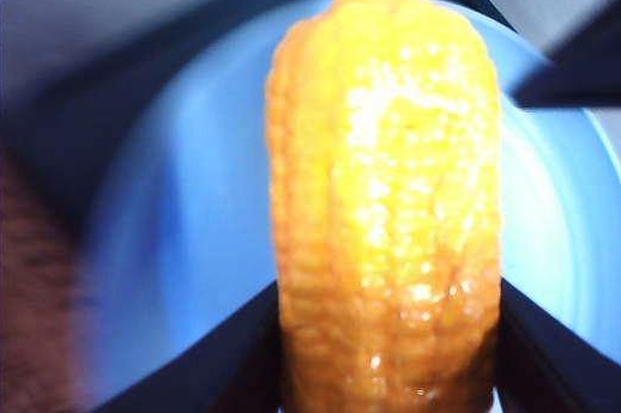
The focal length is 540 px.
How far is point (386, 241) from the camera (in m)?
0.082
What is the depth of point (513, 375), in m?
0.100
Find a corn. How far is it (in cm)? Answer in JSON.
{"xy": [383, 90], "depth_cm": 8.4}
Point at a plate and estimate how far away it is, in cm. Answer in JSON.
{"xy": [564, 247], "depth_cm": 31.8}
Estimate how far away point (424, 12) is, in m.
0.091
